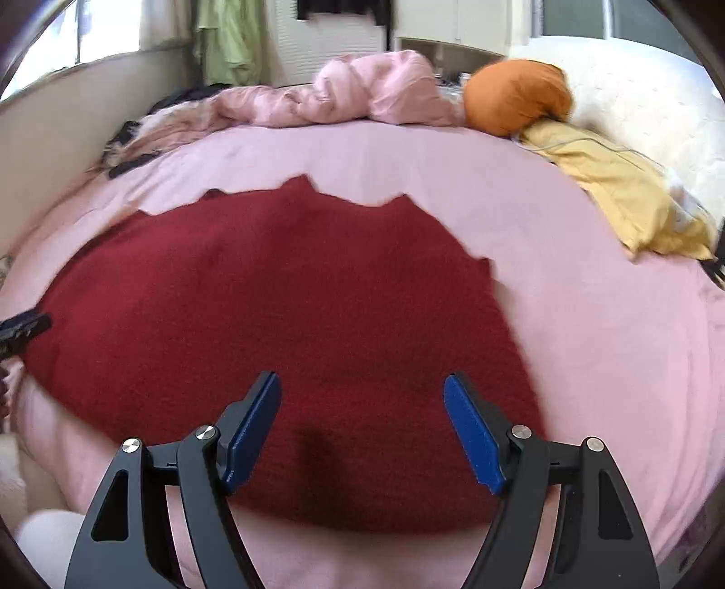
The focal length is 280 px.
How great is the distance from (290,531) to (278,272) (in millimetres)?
167

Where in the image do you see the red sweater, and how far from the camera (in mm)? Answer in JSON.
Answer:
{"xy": [281, 295], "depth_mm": 181}

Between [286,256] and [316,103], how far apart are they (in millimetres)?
697

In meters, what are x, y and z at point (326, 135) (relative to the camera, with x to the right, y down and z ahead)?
(-0.086, -0.410, 0.586)

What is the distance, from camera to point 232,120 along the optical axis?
80.0cm

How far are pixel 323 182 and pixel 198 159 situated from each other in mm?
439

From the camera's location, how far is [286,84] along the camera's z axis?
1.206 metres

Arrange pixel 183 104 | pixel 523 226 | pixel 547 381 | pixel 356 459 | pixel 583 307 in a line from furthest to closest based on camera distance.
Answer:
pixel 183 104 > pixel 523 226 > pixel 583 307 > pixel 547 381 > pixel 356 459

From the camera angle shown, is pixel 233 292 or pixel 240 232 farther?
pixel 240 232

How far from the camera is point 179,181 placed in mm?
457

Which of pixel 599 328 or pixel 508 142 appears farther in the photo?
pixel 508 142

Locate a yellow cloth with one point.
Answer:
[625, 195]

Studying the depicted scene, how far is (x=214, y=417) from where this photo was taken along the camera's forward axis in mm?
121

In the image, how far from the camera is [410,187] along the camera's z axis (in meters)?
0.364

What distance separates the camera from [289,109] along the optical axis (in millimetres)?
656

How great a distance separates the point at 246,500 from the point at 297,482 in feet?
0.098

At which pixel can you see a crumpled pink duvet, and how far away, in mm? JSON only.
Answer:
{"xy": [363, 95], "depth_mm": 643}

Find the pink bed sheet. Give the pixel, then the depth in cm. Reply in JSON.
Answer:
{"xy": [589, 317], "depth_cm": 19.6}

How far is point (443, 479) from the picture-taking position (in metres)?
0.102

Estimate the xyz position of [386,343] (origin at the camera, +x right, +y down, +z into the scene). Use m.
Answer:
(0.014, 0.022, 0.152)

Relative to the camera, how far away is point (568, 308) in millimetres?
205

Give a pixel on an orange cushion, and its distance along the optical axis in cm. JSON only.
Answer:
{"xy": [517, 95], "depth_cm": 48.8}
